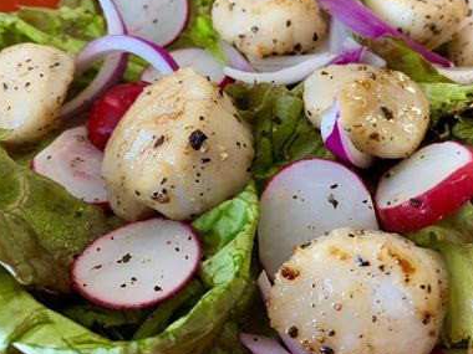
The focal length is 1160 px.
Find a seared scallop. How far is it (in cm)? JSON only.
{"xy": [177, 150], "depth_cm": 27.5}
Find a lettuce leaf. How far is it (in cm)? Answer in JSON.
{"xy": [276, 127], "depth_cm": 30.1}
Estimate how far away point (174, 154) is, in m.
0.28
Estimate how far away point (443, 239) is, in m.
0.27
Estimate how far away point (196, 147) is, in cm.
27.6
